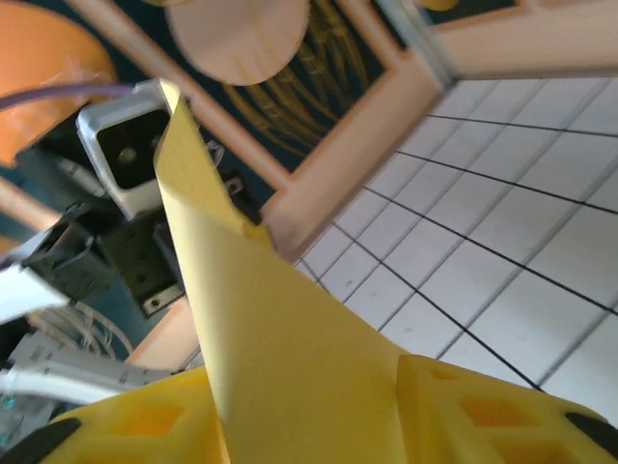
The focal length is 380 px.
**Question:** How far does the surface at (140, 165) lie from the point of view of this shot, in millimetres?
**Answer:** About 206 millimetres

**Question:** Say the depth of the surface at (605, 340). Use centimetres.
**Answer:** About 34.4 centimetres

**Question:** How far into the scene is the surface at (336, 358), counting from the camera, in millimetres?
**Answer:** About 86 millimetres

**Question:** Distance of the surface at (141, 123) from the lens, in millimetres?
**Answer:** About 195 millimetres

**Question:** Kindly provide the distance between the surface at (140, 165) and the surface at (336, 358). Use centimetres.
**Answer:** About 16.8 centimetres

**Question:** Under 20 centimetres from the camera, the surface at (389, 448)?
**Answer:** Yes

